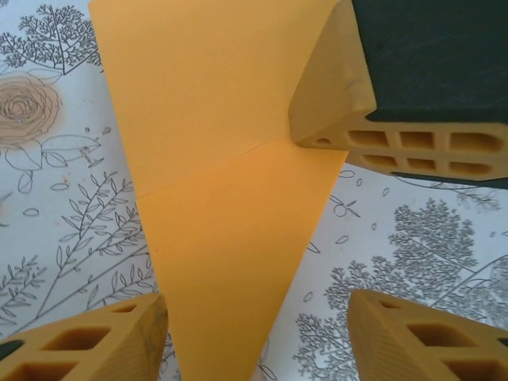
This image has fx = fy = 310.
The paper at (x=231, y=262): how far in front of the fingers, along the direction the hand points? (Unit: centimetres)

~1.5 centimetres.

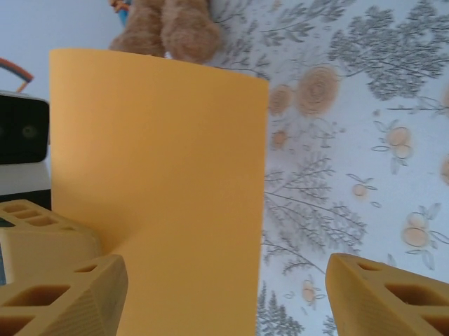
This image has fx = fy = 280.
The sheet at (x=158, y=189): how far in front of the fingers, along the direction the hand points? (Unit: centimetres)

~3.7 centimetres.

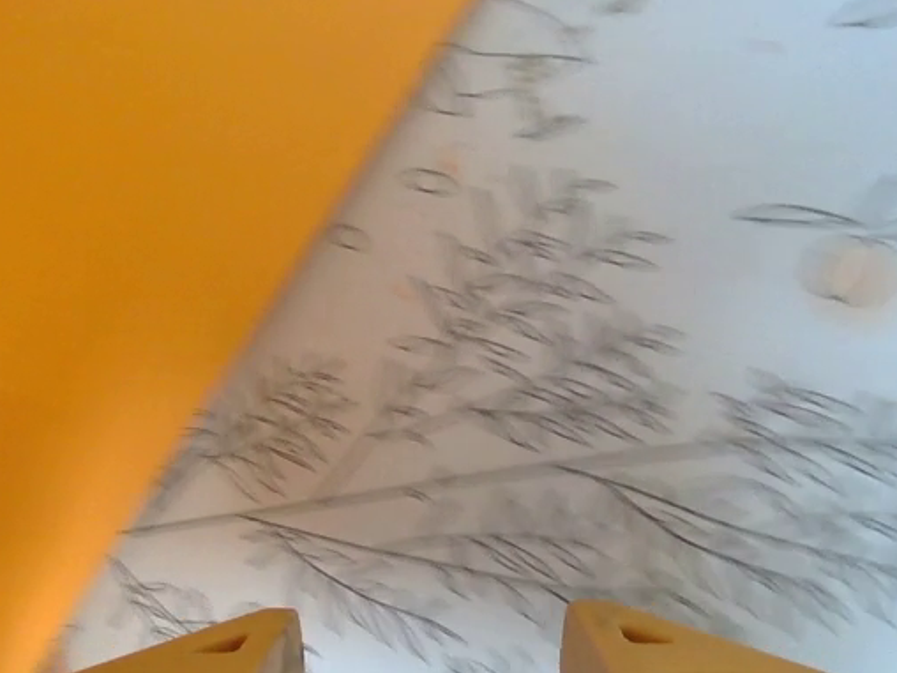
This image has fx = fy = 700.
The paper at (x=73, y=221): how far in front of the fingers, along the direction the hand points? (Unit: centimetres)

~5.3 centimetres.

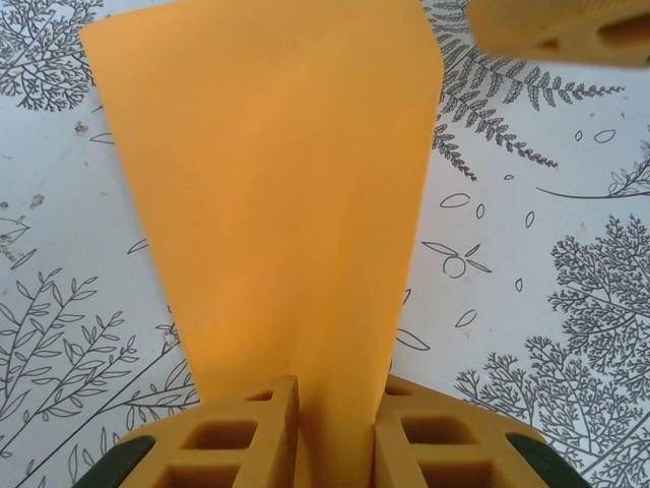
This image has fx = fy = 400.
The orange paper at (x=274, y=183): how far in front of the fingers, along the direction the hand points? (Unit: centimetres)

~4.0 centimetres.

